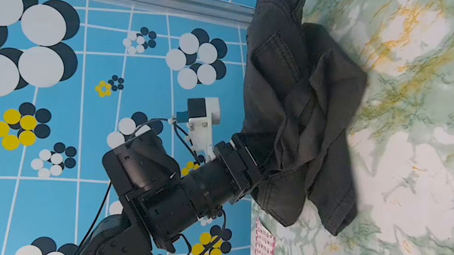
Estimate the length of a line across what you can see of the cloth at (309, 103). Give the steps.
Real size ≈ 14.1 cm
Edges: (244, 99), (358, 106)
Size in pixels = √((358 - 244)² + (106 - 99)²) = 114 px
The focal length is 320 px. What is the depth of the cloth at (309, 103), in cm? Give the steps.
Distance from the camera = focal length × real size / size in pixels = 320 × 14.1 / 114 = 39.6 cm
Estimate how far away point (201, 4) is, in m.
0.733
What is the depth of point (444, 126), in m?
0.277
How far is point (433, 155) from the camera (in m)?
0.286
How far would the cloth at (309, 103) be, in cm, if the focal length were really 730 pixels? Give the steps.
Distance from the camera = focal length × real size / size in pixels = 730 × 14.1 / 114 = 90.3 cm
